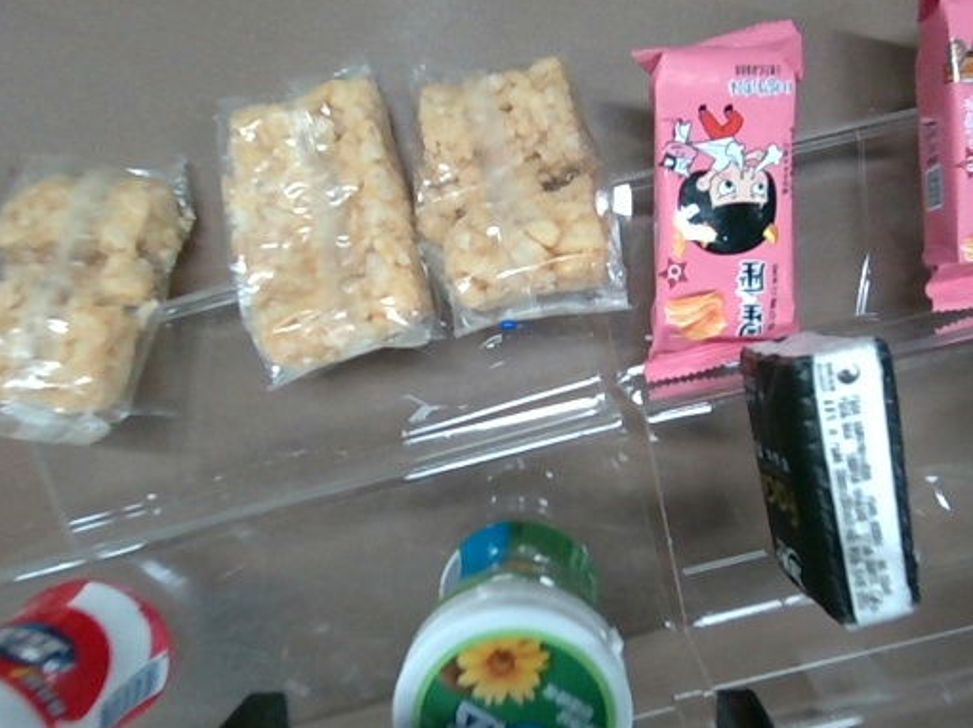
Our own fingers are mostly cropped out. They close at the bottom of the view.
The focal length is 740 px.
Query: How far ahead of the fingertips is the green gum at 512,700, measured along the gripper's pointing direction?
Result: 0.3 inches
